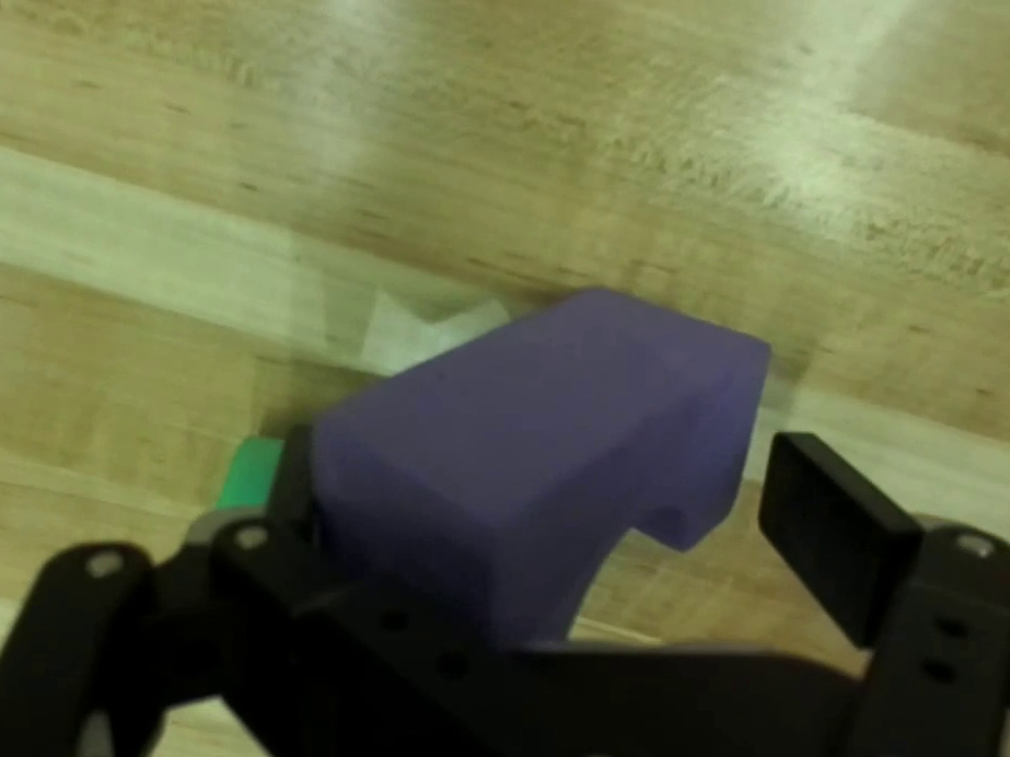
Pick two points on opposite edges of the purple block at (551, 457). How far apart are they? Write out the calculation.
Physical size: about 4.4 cm
Edge pixels: (495, 332), (600, 564)
Size in pixels = sqrt((600 - 495)^2 + (564 - 332)^2) = 255 px
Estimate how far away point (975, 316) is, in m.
0.159
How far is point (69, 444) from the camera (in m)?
0.199
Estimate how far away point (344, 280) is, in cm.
17.0
